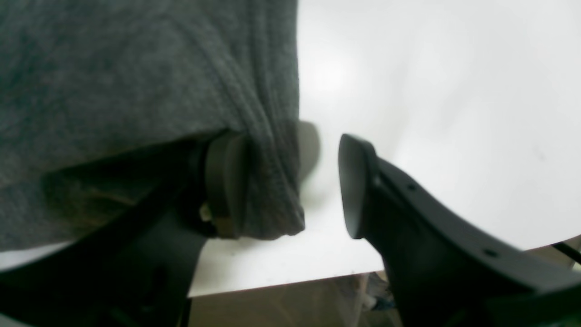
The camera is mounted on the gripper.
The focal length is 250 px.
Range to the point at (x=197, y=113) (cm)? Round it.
10 centimeters
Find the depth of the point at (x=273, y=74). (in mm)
106 millimeters
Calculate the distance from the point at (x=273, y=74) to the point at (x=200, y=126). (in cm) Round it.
4 centimeters
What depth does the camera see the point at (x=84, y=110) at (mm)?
95 millimeters
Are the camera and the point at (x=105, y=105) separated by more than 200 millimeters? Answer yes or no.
no
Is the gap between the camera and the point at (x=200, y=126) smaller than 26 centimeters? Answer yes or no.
yes
